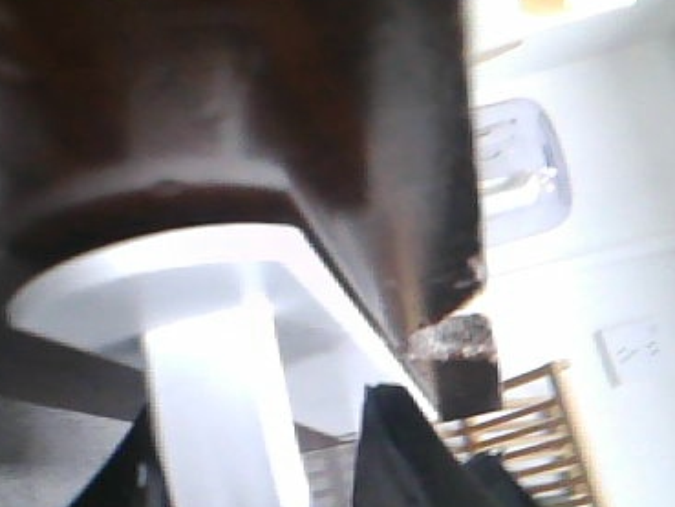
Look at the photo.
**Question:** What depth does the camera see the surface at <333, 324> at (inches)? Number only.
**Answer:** 4.9

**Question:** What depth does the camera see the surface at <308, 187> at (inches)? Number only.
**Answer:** 3.8

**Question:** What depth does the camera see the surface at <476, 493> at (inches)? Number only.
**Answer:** 3.6

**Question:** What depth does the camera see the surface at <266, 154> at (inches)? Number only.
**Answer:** 3.5

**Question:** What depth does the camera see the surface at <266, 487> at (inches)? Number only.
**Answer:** 3.8

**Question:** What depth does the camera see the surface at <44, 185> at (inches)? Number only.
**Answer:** 3.5

